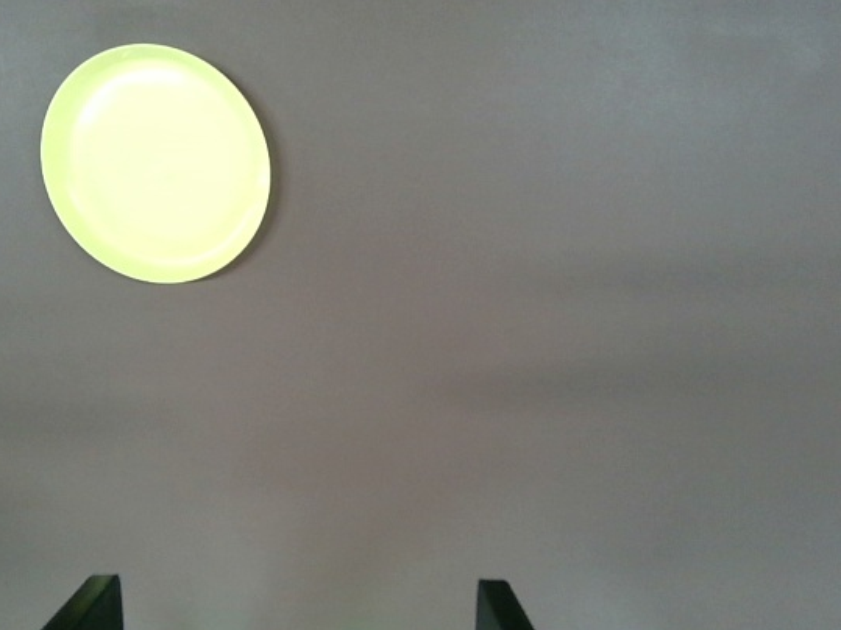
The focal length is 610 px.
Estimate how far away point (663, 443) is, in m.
0.607
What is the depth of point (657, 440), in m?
0.605
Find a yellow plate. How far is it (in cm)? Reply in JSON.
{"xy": [152, 145], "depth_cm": 49.4}
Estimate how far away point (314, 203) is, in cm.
51.7
